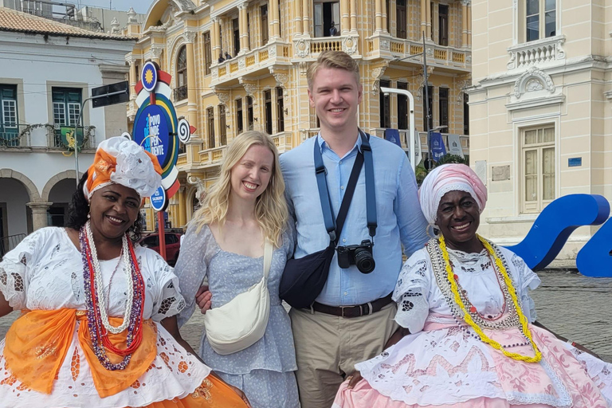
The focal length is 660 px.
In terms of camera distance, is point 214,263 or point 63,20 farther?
point 63,20

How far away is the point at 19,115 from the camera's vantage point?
72.1 feet

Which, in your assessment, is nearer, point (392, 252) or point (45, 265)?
point (45, 265)

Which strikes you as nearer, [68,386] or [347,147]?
[68,386]

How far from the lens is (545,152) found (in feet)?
52.2

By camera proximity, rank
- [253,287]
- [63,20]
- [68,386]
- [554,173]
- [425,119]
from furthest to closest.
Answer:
[63,20] > [425,119] > [554,173] > [253,287] > [68,386]

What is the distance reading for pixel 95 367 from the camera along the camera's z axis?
2.84 metres

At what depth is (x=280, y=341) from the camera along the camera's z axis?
3.42 metres

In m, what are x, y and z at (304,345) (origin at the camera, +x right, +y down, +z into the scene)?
(-0.01, 0.76, 3.52)

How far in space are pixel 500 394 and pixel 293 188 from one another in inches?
59.8

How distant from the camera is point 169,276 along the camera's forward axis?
10.4 feet

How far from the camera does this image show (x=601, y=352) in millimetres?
6441

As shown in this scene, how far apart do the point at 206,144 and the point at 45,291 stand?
27948mm

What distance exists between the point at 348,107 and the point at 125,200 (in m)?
1.28

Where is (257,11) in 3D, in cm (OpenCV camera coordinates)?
(-199, -795, 2708)

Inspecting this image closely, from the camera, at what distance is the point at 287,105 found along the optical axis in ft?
84.2

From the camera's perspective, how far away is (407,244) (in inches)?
146

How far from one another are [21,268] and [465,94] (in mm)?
25932

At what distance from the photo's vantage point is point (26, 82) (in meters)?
21.8

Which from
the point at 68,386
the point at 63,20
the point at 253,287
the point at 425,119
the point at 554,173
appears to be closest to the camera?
the point at 68,386

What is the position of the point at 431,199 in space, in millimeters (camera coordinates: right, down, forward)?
(646, -23, 3377)

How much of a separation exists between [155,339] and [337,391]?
1.01 metres

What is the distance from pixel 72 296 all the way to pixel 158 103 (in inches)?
149
